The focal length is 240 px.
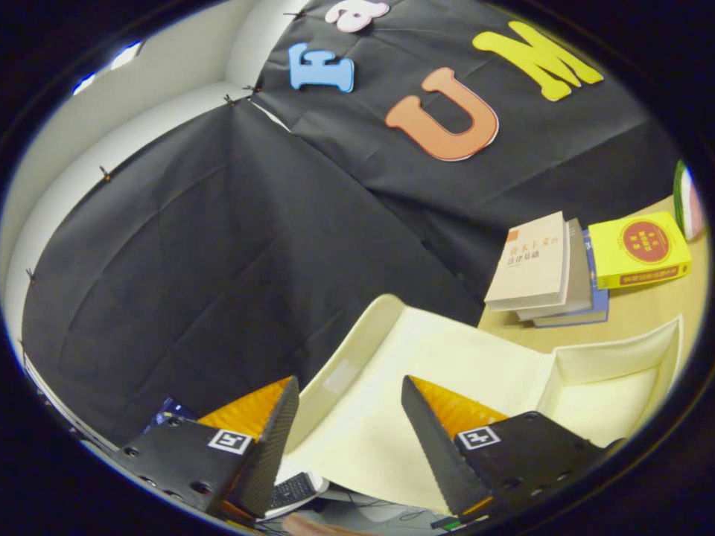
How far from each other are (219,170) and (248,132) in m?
0.27

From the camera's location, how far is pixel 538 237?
1.476ft

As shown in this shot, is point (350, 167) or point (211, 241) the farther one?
point (350, 167)

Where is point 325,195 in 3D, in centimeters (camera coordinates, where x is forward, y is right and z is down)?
(90.4, -12.4, -32.8)

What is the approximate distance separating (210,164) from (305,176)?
0.44 meters

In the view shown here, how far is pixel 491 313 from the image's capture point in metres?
0.57

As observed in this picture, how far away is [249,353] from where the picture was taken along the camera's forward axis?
749 millimetres

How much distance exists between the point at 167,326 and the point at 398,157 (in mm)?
1104

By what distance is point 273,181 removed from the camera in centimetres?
87.3

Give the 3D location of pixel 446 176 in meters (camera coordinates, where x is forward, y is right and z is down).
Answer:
(0.725, 0.303, -0.361)

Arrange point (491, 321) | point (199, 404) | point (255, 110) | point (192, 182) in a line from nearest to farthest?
1. point (491, 321)
2. point (199, 404)
3. point (192, 182)
4. point (255, 110)

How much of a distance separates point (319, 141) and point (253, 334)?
0.95 metres

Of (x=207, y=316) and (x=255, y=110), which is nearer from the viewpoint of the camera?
(x=207, y=316)

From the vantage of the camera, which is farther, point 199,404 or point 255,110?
point 255,110

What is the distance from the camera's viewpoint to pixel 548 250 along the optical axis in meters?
0.39

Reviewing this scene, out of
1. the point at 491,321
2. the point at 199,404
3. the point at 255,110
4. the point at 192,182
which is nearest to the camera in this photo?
the point at 491,321

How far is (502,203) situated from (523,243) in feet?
0.81

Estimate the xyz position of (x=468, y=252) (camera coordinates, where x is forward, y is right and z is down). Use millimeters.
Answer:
(861, 431, -69)

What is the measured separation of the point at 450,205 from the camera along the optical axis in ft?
2.56

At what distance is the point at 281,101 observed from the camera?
876 millimetres

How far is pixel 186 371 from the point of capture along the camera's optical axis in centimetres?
62.8

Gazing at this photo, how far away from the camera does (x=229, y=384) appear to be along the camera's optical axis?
2.267 ft

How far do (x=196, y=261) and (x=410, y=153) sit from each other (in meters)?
0.89
